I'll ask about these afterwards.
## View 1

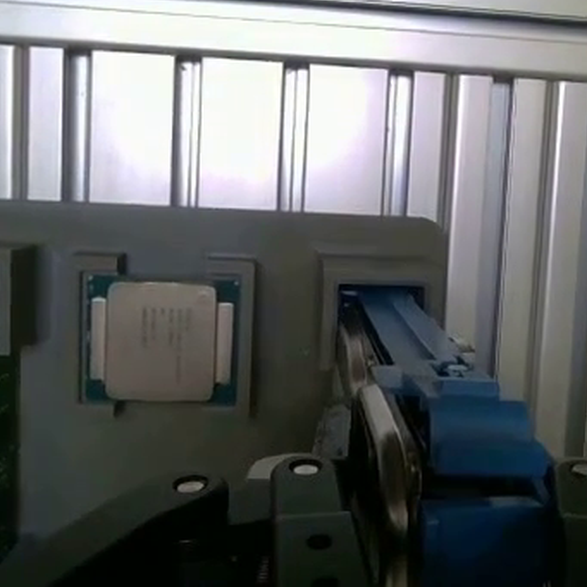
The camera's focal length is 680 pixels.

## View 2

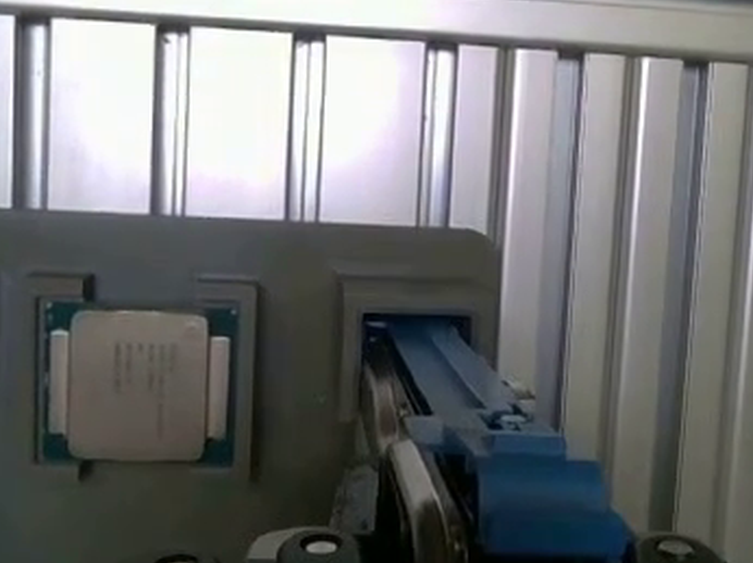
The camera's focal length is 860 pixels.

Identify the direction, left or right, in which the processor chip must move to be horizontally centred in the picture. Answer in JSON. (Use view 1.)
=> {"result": "right"}
